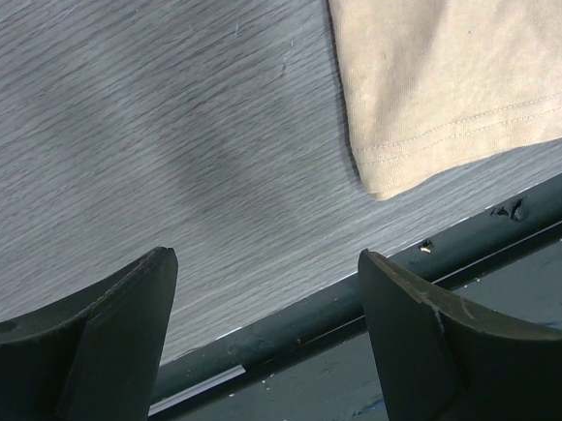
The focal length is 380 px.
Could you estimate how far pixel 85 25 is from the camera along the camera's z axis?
15.2 centimetres

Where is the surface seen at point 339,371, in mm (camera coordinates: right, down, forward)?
(37, 103, 242)

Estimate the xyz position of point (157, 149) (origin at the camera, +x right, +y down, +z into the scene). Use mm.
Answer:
(-57, -28, 175)

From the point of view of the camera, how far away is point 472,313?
3.30 inches

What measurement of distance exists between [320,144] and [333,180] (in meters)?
0.02

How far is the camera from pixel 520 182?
0.21m

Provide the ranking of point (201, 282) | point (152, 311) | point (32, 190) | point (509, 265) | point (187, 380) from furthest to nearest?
point (187, 380)
point (509, 265)
point (201, 282)
point (32, 190)
point (152, 311)

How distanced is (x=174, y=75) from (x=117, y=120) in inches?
1.29

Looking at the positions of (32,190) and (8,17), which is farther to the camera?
(32,190)

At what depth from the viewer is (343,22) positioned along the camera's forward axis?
0.16 meters

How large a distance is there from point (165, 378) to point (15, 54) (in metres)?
0.20

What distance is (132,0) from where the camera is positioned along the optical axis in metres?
0.15

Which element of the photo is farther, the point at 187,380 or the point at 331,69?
the point at 187,380

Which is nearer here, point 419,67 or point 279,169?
point 419,67

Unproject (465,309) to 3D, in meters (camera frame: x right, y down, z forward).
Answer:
(0.042, 0.022, 0.086)

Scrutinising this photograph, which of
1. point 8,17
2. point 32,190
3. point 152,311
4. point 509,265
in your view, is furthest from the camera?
point 509,265

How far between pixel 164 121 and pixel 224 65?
0.04 metres

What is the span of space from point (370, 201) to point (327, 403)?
0.14 m

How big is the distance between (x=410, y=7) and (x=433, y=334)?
137mm

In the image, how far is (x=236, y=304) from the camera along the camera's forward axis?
21.4cm

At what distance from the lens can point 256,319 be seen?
0.22m

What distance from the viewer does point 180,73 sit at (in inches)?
6.46

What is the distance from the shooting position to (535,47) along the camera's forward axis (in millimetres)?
170
